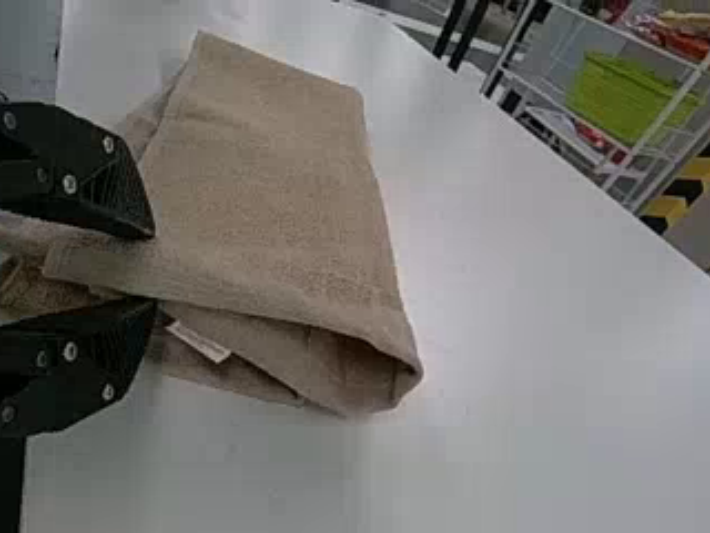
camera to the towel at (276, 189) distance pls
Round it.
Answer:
about 31 cm
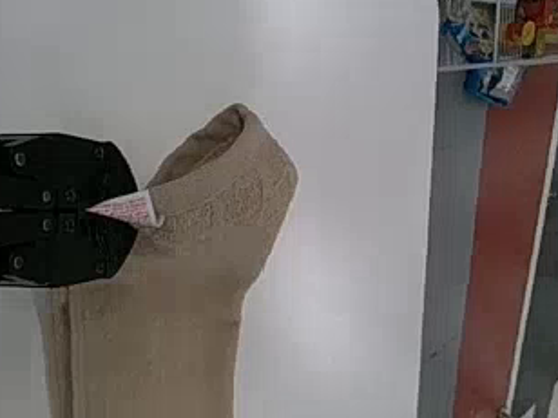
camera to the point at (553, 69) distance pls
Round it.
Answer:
about 243 cm
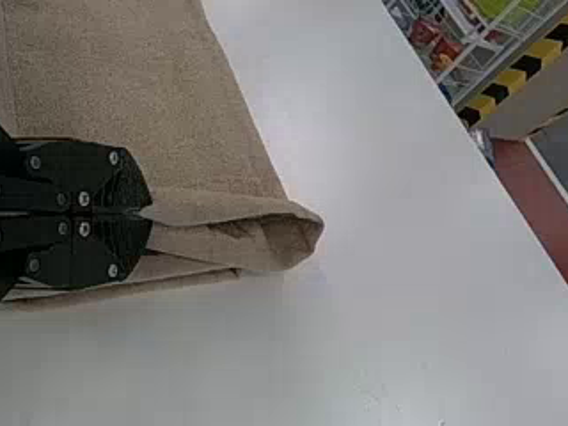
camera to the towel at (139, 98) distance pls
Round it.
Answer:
about 28 cm
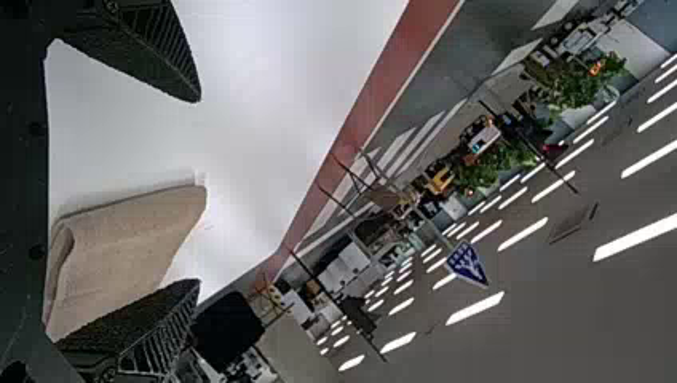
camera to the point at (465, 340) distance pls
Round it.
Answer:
about 475 cm
